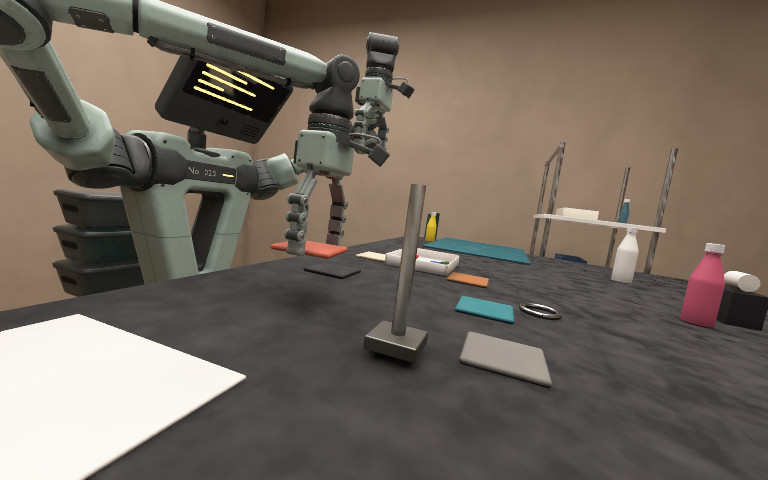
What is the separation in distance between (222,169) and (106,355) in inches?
24.57

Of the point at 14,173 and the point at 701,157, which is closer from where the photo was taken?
the point at 14,173

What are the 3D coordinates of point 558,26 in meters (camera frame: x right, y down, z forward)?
(1.231, -1.507, 2.339)

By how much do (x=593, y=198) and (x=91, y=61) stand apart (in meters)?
3.33

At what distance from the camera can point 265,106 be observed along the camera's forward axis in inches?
31.80

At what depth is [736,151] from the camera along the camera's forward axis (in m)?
2.06

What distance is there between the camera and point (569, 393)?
12.53 inches

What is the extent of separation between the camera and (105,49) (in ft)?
6.65

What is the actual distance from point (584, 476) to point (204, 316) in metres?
0.39

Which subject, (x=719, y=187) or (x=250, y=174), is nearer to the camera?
(x=250, y=174)

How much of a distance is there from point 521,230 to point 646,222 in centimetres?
78.1

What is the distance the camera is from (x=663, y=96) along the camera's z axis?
216.2cm

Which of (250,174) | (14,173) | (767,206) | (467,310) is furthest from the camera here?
(767,206)

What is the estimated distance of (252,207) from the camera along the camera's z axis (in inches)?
131.98

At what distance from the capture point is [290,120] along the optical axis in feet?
10.29

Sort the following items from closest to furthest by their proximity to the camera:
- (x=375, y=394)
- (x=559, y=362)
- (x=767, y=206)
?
(x=375, y=394)
(x=559, y=362)
(x=767, y=206)

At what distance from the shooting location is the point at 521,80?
8.009ft

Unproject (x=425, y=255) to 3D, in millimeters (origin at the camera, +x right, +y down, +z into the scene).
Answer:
(128, 48, 1020)

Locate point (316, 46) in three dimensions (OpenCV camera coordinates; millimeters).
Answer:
(-610, -1747, 2993)

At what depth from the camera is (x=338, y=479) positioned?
188mm

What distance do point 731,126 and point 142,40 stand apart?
382.1 centimetres

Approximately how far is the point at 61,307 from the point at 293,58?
392mm

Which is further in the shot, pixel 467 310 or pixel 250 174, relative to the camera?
pixel 250 174
